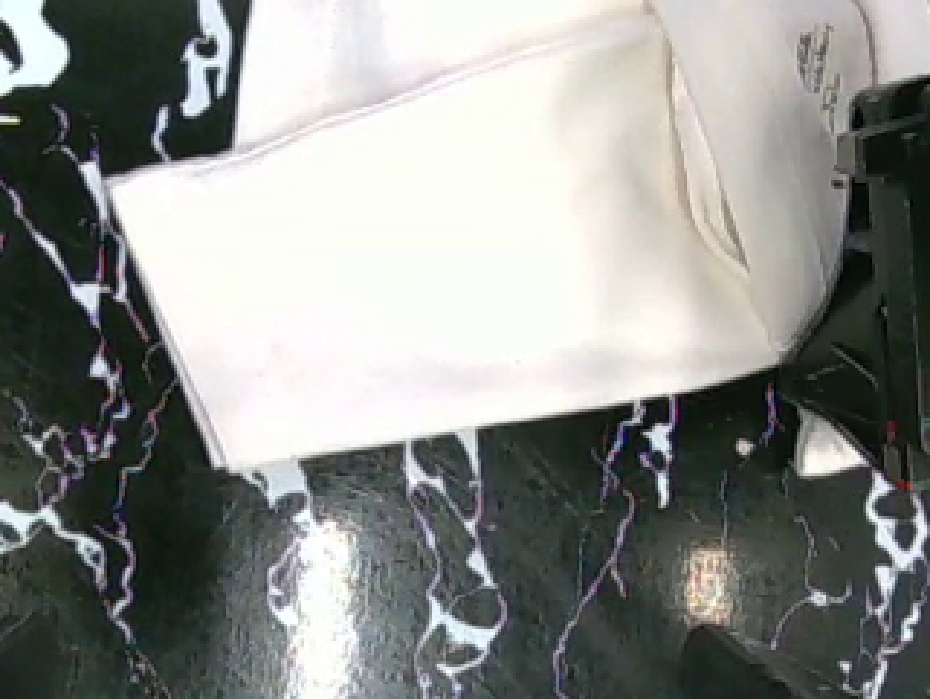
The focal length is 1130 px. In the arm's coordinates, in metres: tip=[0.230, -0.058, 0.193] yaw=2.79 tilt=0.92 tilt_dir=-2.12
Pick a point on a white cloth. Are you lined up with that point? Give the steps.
White cloth: pixel (525, 184)
Spot straight below the gripper: (211, 581)
Offset right in the image: about 0.093 m
Offset up in the image: about 0.122 m
Image right, in the arm's axes = (cos(yaw), sin(yaw)) = (cos(2.79), sin(2.79)) = (-0.939, 0.344)
Image up, in the arm's axes = (-sin(yaw), cos(yaw)) = (-0.344, -0.939)
Move = offset right * image right + offset up * image up = 0.093 * (-0.939, 0.344) + 0.122 * (-0.344, -0.939) = (-0.129, -0.083) m
Goal = tip + move = (0.230, -0.058) + (-0.129, -0.083) = (0.101, -0.141) m
Length of the move = sqrt((-0.129)^2 + (-0.083)^2) = 0.153 m
Lined up (within 0.02 m)? 0.153 >= 0.02, so no
